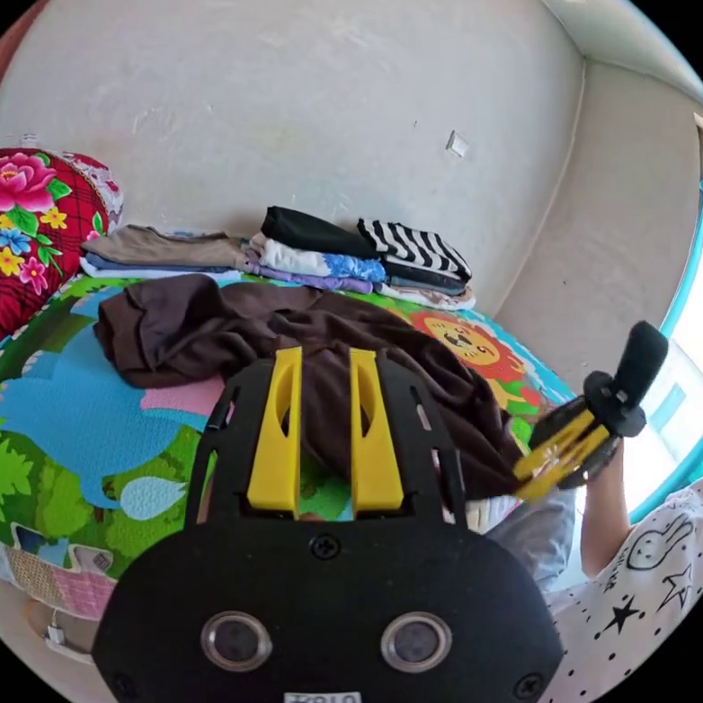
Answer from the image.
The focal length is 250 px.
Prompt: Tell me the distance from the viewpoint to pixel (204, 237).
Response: The depth is 0.718 m.

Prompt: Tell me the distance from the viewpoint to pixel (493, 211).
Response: The depth is 1.287 m.

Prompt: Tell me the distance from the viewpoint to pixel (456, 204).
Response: The depth is 1.183 m.

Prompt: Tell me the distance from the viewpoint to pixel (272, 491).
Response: The depth is 0.062 m.

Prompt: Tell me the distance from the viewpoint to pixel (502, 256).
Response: The depth is 1.547 m.

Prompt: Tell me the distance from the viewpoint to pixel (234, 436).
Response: The depth is 0.074 m.

